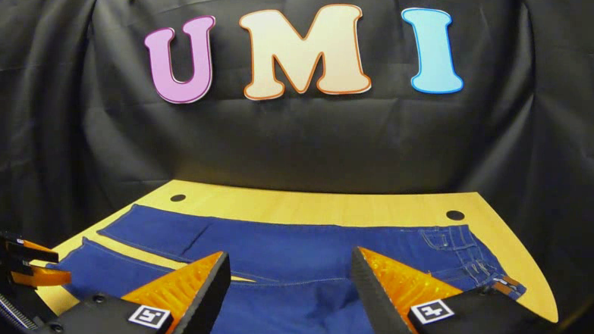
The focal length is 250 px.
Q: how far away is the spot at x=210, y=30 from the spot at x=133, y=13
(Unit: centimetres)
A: 36.8 centimetres
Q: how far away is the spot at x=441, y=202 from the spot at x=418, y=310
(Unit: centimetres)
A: 68.7 centimetres
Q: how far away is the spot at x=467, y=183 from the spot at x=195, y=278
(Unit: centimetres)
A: 87.8 centimetres
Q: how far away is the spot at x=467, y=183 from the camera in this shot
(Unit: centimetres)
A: 70.2 centimetres
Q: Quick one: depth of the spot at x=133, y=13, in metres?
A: 0.556 metres
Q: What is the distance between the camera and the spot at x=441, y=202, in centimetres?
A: 63.7 centimetres
